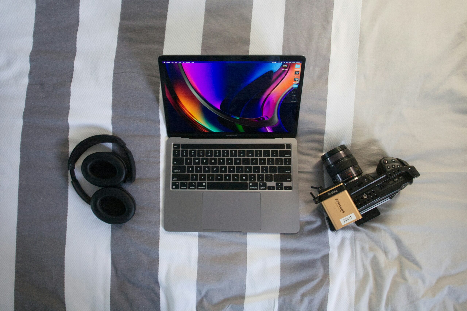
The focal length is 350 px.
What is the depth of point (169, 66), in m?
0.734
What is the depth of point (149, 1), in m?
0.841
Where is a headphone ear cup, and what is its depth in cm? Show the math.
Pixel: (113, 205)
Edges: (90, 200), (135, 210)
Size in pixels = √((135 − 90)² + (210 − 200)²) = 46 px
Physical size ≈ 10.0 cm
Distance from the camera = focal length × physical size / size in pixels = 350 × 10.0 / 46 = 76.1 cm
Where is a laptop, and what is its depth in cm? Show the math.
Pixel: (231, 142)
Edges: (231, 56), (231, 230)
Size in pixels = 230 − 56 = 174 px
Physical size ≈ 38.5 cm
Distance from the camera = focal length × physical size / size in pixels = 350 × 38.5 / 174 = 77.4 cm
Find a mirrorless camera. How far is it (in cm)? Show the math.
Pixel: (359, 186)
Edges: (314, 201), (415, 169)
Size in pixels = √((415 − 314)² + (201 − 169)²) = 106 px
Physical size ≈ 22.4 cm
Distance from the camera = focal length × physical size / size in pixels = 350 × 22.4 / 106 = 74.0 cm
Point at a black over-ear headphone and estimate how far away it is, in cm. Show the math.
Pixel: (105, 178)
Edges: (91, 136), (120, 223)
Size in pixels = √((120 − 91)² + (223 − 136)²) = 92 px
Physical size ≈ 20.2 cm
Distance from the camera = focal length × physical size / size in pixels = 350 × 20.2 / 92 = 76.8 cm
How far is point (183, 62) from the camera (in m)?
0.728
